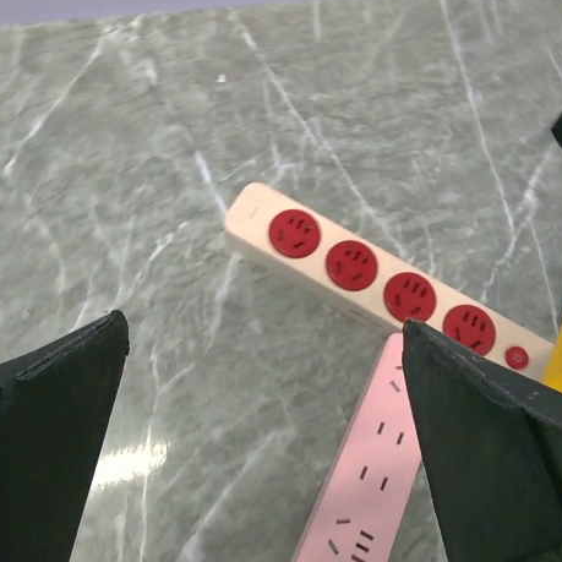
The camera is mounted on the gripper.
Input: To approach the pink power strip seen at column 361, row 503 from its side facing away from the gripper, should you come in from the left or right, in the camera's view?
[A] right [B] left
Output: A
Input: Which direction, left or right, do you sweep the pink power strip to get it closer to the gripper, as the camera sees it?
[A] right [B] left
Output: B
